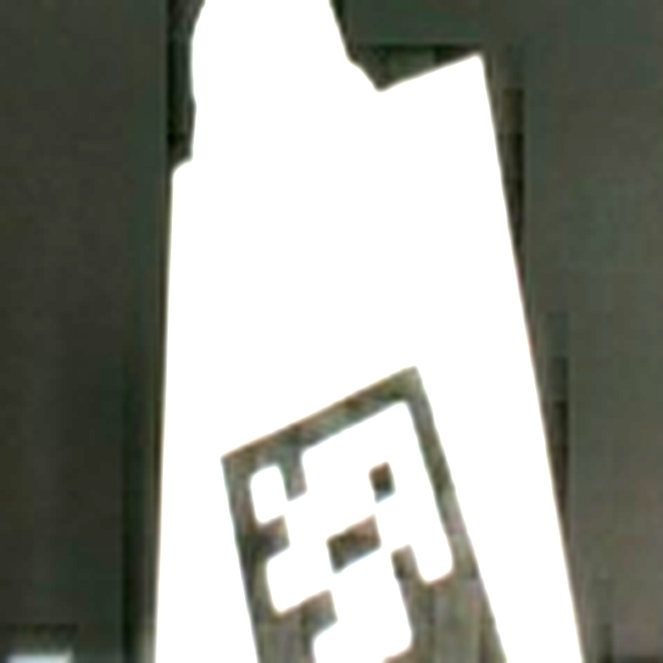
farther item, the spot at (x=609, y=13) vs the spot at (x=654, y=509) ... the spot at (x=609, y=13)
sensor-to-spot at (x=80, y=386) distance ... 137mm
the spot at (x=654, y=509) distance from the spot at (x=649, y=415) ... 10mm
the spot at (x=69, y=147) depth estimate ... 154mm
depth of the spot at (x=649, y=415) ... 147mm
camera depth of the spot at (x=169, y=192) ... 153mm
